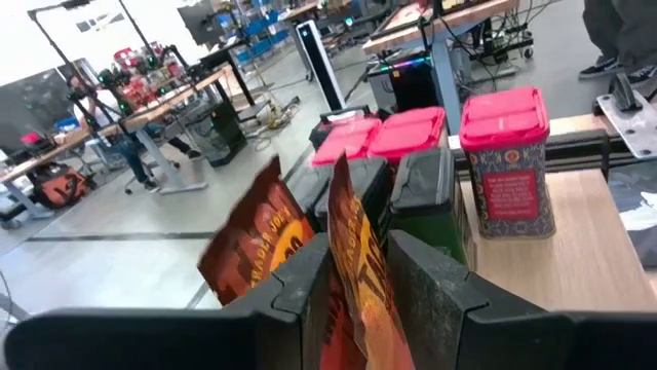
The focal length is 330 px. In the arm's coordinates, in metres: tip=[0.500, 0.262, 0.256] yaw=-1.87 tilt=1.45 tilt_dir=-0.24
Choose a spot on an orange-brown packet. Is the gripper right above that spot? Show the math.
Orange-brown packet: at (353, 256)
Spot straight below the gripper: (361, 245)
Error right in the picture ≈ -0.003 m
Error up in the picture ≈ -0.005 m
Picture right, in the arm's axes = (cos(yaw), sin(yaw)) = (cos(-1.87), sin(-1.87)) = (-0.295, -0.956)
Picture up, in the arm's axes = (-sin(yaw), cos(yaw)) = (0.956, -0.295)
Move = error right × picture right + error up × picture up = -0.003 × (-0.295, -0.956) + (-0.005) × (0.956, -0.295) = (-0.004, 0.004) m
Goal = tip + move = (0.500, 0.262) + (-0.004, 0.004) = (0.496, 0.266) m
Length of the move = √((-0.004)² + 0.004²) = 0.006 m
Lined up (within 0.02 m)? 0.006 < 0.02, so yes
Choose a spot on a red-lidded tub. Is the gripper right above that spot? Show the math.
Red-lidded tub: at (504, 154)
Spot straight below the gripper: (361, 245)
Error right in the picture ≈ 0.080 m
Error up in the picture ≈ 0.089 m
Picture right, in the arm's axes = (cos(yaw), sin(yaw)) = (cos(-1.87), sin(-1.87)) = (-0.295, -0.956)
Picture up, in the arm's axes = (-sin(yaw), cos(yaw)) = (0.956, -0.295)
Move = error right × picture right + error up × picture up = 0.080 × (-0.295, -0.956) + 0.089 × (0.956, -0.295) = (0.061, -0.103) m
Goal = tip + move = (0.500, 0.262) + (0.061, -0.103) = (0.561, 0.159) m
Length of the move = √(0.061² + (-0.103)²) = 0.120 m
Lined up (within 0.02 m)? 0.120 ≥ 0.02, so no
